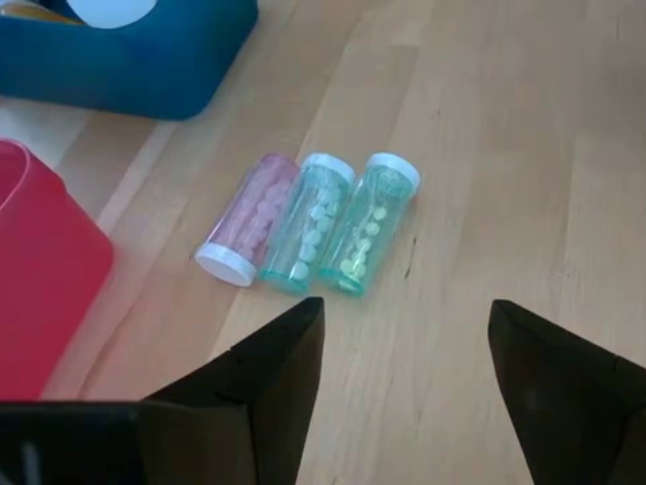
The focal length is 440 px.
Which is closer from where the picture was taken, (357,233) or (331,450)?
(331,450)

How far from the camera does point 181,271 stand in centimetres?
22.4

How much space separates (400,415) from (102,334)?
0.14 m

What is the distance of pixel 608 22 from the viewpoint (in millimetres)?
252

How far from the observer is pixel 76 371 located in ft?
0.68

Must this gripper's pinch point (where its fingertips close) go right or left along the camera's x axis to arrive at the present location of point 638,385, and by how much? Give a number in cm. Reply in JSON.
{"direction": "right", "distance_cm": 2.4}

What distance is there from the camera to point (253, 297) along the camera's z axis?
20.9cm

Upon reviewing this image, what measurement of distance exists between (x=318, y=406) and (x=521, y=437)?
0.352 ft

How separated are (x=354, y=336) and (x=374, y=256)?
3.6cm

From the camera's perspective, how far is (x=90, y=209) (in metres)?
0.26

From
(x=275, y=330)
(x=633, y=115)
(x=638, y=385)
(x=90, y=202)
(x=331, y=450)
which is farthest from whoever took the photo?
(x=90, y=202)

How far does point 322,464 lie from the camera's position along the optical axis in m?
0.17

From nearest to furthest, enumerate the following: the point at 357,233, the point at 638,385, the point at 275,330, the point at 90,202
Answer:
the point at 638,385 → the point at 275,330 → the point at 357,233 → the point at 90,202

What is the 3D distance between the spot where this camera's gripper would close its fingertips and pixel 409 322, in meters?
0.08

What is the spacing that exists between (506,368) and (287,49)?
26.3 centimetres

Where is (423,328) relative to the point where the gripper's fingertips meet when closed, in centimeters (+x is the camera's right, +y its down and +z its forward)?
(2.2, 1.7, 7.8)

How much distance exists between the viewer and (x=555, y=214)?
0.20 m

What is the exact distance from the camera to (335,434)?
0.17m

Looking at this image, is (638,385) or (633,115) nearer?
(638,385)

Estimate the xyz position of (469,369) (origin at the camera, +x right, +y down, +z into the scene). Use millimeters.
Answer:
(60, 52, 173)

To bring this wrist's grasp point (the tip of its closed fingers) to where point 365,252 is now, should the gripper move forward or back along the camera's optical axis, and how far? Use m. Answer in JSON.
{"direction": "forward", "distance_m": 0.085}

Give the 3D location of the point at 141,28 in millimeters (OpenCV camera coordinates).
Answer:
(-85, -101, 216)

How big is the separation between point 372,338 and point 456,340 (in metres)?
0.04

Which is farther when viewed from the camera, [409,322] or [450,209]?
[450,209]

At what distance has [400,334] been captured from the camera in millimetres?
186

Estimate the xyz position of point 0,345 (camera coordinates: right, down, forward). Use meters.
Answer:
(-0.123, 0.040, 0.179)

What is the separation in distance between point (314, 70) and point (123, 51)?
10.7 cm
